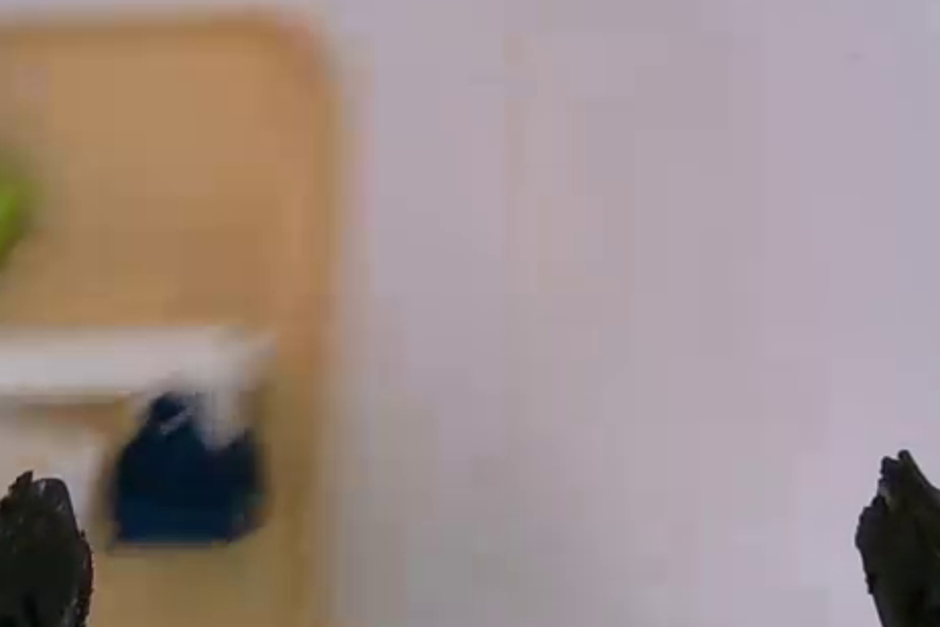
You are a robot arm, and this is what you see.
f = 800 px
<question>Does the tan tray at pixel [178, 86] appear on the right-hand side relative to the gripper? (Y/N)</question>
<answer>N</answer>
<question>How far forward must the end effector still travel before its fingertips come level with the tan tray at pixel [178, 86]? Write numbers in words.</question>
<answer>eight inches</answer>
